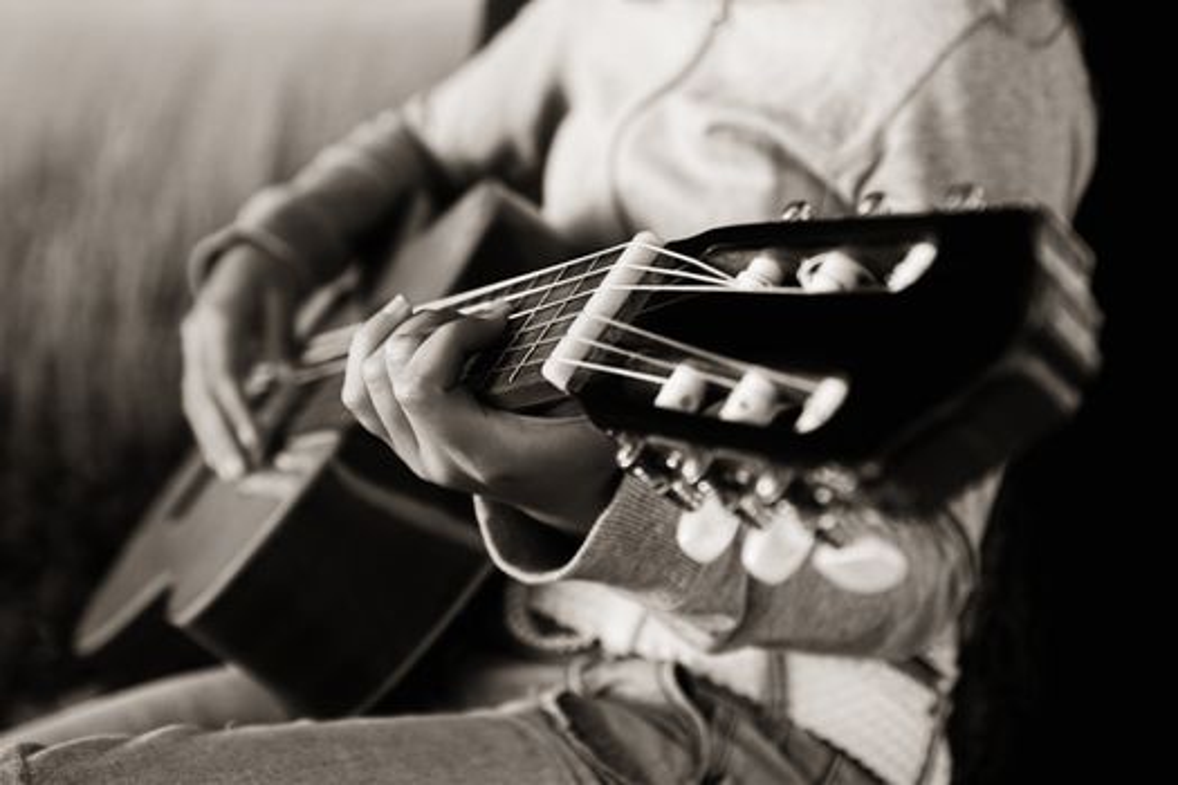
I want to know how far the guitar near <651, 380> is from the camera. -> 78.0 cm
